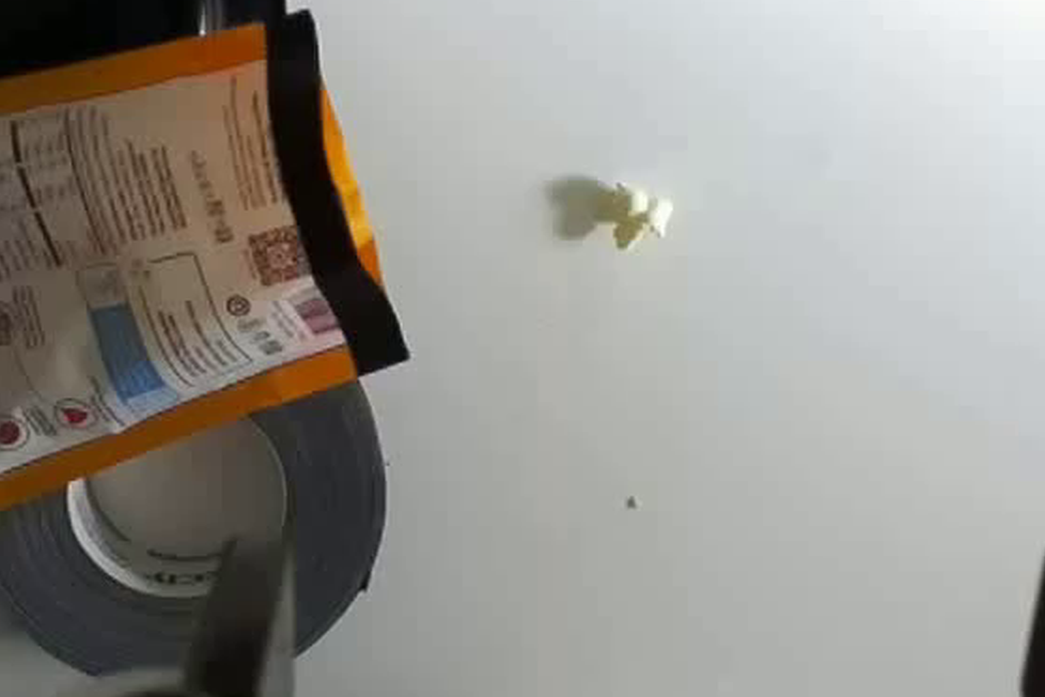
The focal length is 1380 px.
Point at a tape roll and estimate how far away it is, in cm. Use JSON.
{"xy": [98, 598], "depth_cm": 51.6}
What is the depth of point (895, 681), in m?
0.59
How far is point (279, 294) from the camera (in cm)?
43.9
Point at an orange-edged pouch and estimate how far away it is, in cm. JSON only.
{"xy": [81, 226], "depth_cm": 44.7}
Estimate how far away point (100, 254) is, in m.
0.45
